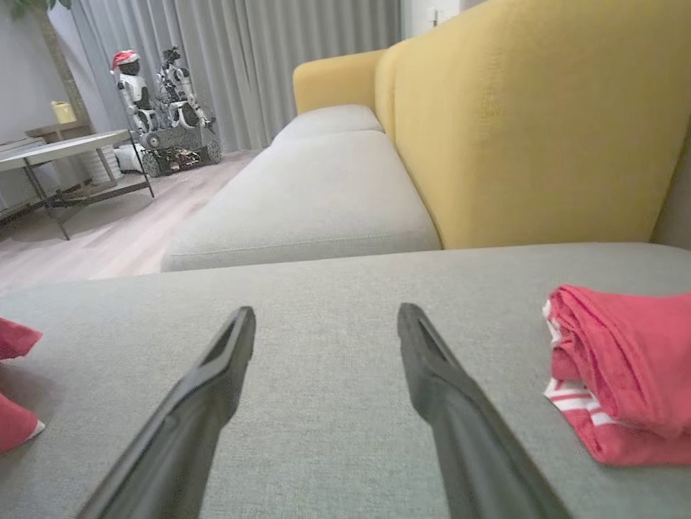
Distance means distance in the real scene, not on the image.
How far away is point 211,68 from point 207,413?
4.075 meters

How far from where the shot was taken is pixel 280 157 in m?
1.218

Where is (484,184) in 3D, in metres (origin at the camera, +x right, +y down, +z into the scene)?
(0.209, -0.112, 0.558)

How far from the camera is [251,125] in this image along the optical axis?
3703 mm

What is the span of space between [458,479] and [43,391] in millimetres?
391

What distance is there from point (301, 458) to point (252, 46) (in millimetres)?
3905

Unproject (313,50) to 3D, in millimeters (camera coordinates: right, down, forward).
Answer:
(-305, -1945, 3423)

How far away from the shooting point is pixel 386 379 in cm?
27.6

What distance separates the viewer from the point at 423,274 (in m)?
0.423

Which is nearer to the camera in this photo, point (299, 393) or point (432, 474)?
point (432, 474)

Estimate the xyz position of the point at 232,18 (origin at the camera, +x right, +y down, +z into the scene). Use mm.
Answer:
(-1034, -2190, 3288)

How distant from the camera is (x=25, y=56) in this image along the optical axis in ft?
8.534

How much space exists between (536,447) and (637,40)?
51.6 centimetres

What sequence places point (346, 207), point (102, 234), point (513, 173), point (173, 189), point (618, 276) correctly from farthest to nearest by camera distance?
1. point (173, 189)
2. point (102, 234)
3. point (346, 207)
4. point (513, 173)
5. point (618, 276)

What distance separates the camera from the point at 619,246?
479 mm

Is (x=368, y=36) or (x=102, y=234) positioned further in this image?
(x=368, y=36)

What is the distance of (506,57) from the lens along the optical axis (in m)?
0.488

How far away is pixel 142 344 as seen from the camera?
34.5cm

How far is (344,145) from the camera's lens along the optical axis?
4.157 feet

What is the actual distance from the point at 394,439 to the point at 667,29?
1.934ft

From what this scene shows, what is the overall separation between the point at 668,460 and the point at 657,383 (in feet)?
0.151

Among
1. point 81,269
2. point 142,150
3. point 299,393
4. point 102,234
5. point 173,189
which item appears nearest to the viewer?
point 299,393

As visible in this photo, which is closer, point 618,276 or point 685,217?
point 618,276
